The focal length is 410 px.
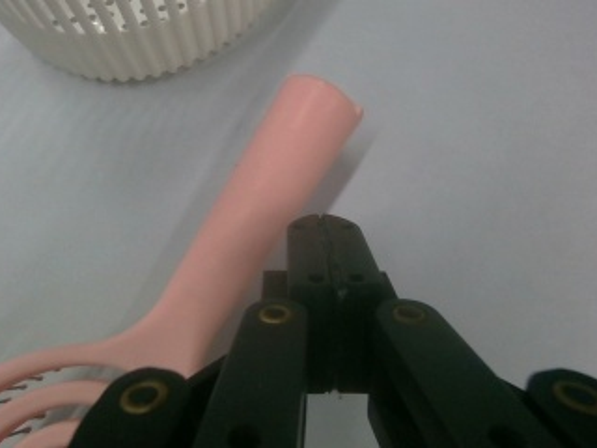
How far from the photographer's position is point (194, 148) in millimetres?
165

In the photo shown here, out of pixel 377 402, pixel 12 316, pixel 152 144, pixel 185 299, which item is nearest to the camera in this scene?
pixel 377 402

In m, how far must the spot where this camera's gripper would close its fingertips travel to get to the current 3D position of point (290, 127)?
0.041

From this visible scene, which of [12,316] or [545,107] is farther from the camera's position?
[545,107]

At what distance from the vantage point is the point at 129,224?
0.152m

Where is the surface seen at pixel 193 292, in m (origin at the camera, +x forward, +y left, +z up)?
(0.116, 0.031, -0.020)

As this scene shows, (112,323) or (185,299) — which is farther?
(112,323)

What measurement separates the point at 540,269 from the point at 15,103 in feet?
0.733

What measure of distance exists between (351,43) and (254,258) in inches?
4.75

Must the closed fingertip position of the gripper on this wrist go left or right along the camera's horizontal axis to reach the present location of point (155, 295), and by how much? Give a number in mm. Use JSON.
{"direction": "left", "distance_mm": 55}

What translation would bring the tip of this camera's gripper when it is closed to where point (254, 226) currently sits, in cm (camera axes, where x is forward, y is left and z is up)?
(1.0, 1.8, 0.7)

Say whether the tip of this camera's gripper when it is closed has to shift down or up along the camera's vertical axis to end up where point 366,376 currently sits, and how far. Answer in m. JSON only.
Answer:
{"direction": "down", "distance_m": 0.020}

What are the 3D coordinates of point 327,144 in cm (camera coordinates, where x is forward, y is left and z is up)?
(13.4, -0.9, 2.6)

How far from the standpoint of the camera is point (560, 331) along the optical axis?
14.2 cm

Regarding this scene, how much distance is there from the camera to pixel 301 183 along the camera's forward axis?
0.131 meters

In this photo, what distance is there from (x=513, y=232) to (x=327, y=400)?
93 mm

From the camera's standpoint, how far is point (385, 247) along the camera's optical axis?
0.496ft

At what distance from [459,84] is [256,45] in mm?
93

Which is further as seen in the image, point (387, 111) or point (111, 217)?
point (387, 111)

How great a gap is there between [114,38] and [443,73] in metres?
0.138

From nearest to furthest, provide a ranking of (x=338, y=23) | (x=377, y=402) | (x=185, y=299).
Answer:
1. (x=377, y=402)
2. (x=185, y=299)
3. (x=338, y=23)

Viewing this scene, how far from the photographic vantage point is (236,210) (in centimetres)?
12.2

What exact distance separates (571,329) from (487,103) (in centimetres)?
9.6

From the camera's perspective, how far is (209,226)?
0.402 feet

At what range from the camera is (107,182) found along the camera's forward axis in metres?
0.158

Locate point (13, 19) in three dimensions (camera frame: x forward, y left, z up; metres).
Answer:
(0.150, 0.110, 0.079)

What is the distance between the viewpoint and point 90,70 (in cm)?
16.6
